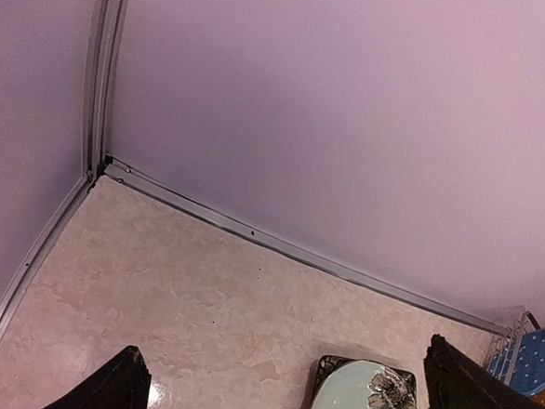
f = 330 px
1. How much farther from the viewer is pixel (292, 284) than pixel (259, 22)?
18.8 cm.
2. Pixel (232, 122) is less than 20 cm from camera, true? (yes/no)
No.
3. Depth of pixel (105, 326) from the viewer?
35.1 cm.
4. Which sits in front relative to the camera, pixel (482, 50) or pixel (219, 281)?
Pixel (482, 50).
5. How much distance separates the camera from pixel (0, 266)?
30.9 cm.
6. Pixel (259, 22) and pixel (105, 326): distance?
39.6 cm.
